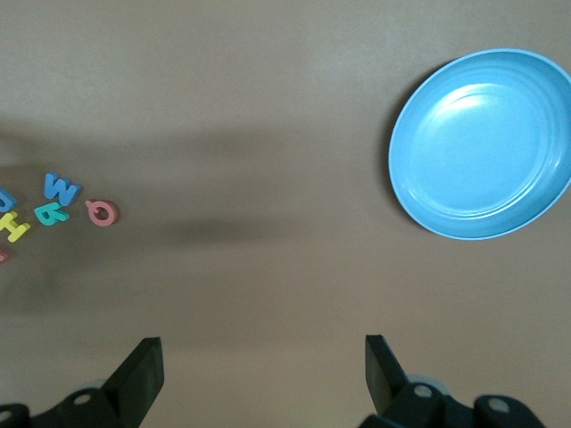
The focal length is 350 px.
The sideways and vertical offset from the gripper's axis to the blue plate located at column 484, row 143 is 22.8 centimeters to the right and 11.3 centimeters up.
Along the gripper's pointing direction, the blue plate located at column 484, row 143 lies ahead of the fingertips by 22.3 centimeters.
